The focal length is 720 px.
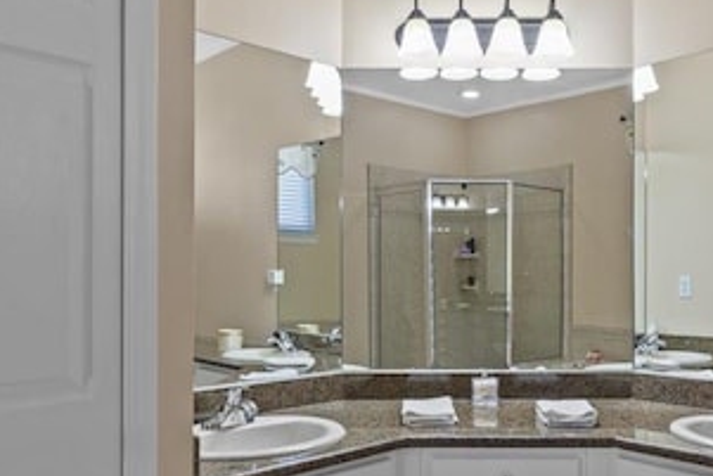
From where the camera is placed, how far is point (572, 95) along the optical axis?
8.22 feet

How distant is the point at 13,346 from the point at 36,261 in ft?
0.47

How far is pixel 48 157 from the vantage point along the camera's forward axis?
1.28m

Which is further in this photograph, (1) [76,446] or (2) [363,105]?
(2) [363,105]

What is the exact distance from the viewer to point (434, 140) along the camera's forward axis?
2564 millimetres

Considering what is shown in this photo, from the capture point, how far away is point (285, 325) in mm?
2398

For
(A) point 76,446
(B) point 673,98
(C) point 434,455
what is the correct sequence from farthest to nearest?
(B) point 673,98, (C) point 434,455, (A) point 76,446

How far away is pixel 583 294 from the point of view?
8.07ft

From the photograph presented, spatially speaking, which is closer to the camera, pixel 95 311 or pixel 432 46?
pixel 95 311

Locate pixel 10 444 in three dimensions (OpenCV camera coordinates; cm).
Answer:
(-55, 34, 120)

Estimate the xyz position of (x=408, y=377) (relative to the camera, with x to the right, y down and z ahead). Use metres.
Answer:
(0.19, 0.49, 2.45)

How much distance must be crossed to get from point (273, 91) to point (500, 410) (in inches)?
50.5

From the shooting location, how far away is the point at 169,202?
1432 mm

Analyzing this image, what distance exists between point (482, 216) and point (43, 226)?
160cm

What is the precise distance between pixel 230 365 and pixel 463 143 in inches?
43.6

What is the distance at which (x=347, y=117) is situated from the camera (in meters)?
2.55

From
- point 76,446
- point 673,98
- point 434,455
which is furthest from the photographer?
point 673,98

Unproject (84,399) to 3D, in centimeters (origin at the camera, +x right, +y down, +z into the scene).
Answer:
(-47, 28, 130)

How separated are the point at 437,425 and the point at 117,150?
3.90ft

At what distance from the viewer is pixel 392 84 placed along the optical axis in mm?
2566

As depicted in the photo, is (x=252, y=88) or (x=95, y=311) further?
(x=252, y=88)

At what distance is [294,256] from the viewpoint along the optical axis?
2.43 meters
